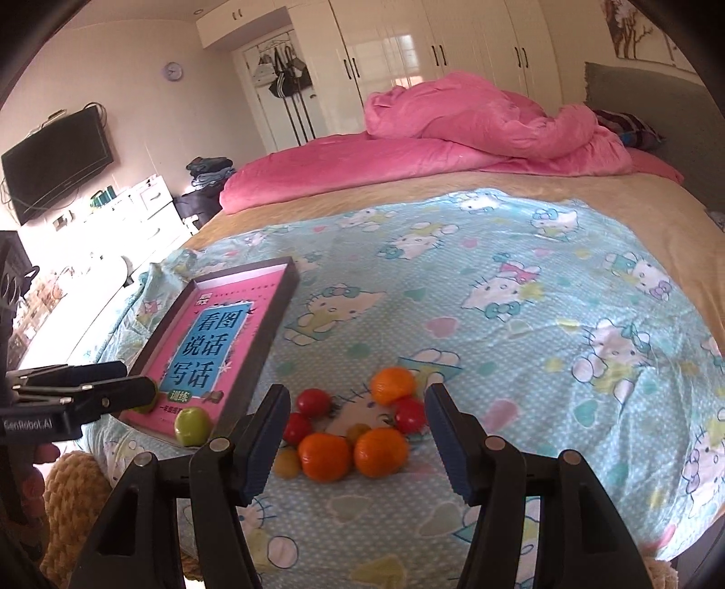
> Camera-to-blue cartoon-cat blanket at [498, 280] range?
312mm
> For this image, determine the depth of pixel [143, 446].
245mm
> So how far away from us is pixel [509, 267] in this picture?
323mm
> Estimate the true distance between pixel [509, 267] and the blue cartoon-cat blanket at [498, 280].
33mm
